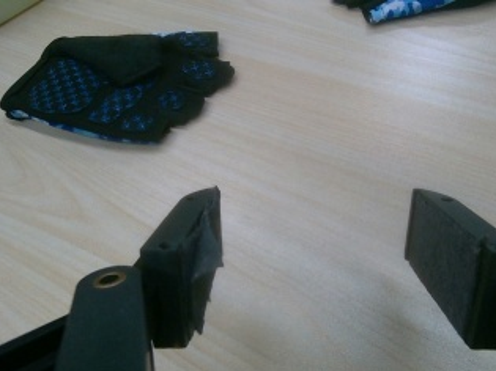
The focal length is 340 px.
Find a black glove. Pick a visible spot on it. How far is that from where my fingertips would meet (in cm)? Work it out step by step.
Where the fingertips would meet: pixel (309, 208), depth ≈ 11.2 cm
Black glove: pixel (118, 87), depth ≈ 19.3 cm
Forward = object depth − fingertip depth = 19.3 − 11.2 = 8.1 cm
Right of the fingertips ≈ -10.2 cm
Down from the fingertips ≈ -6.4 cm
Straight-line distance = √(forward² + right² + down²) = √(8.1² + (-10.2)² + (-6.4)²) = 14.5 cm
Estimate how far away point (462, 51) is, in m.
0.187
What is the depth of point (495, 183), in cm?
13.9
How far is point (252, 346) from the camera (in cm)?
11.8
